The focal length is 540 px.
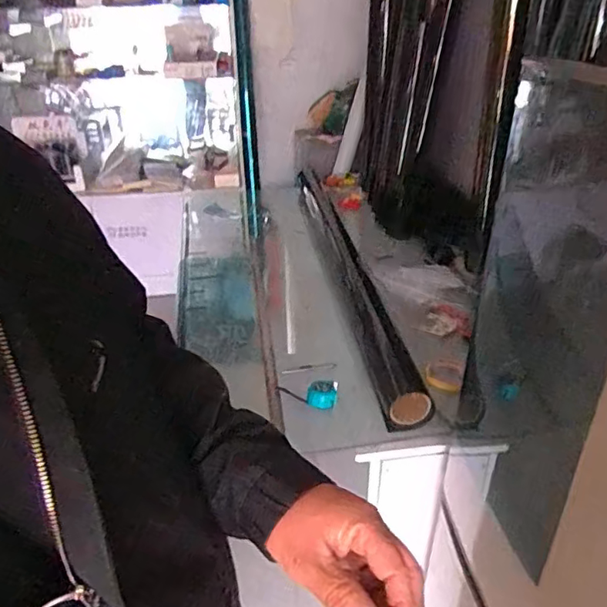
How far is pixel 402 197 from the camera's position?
2.308 metres

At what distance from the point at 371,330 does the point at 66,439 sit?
3.810 feet

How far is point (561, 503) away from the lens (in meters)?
0.993

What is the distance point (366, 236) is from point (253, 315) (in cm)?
55.4

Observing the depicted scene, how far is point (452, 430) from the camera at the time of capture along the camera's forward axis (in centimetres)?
113.1

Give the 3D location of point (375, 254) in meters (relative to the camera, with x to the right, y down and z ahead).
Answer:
(0.265, -0.180, 2.003)

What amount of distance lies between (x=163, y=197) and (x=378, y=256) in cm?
128.7

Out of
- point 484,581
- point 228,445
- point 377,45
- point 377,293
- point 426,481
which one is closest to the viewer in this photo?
point 228,445

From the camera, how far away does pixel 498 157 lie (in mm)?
2055

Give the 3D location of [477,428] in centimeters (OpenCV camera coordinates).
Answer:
(35.9, 25.9, 112.6)

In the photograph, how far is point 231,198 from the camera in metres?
2.719

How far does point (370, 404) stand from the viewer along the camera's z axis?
1.256 meters

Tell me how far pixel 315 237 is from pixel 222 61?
110.2 centimetres

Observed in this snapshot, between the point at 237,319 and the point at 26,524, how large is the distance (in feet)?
6.494

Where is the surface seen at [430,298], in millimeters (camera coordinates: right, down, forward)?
(362, -14, 1545)

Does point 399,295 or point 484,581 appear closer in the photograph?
point 484,581

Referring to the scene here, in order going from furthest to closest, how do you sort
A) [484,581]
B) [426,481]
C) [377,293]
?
[377,293]
[426,481]
[484,581]

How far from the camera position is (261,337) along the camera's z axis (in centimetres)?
214.7

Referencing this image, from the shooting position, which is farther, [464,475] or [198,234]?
[198,234]

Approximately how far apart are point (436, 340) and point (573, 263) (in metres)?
1.151

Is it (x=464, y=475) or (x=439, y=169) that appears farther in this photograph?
(x=439, y=169)

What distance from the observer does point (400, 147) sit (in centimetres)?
242.5

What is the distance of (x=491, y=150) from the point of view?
207.4 centimetres
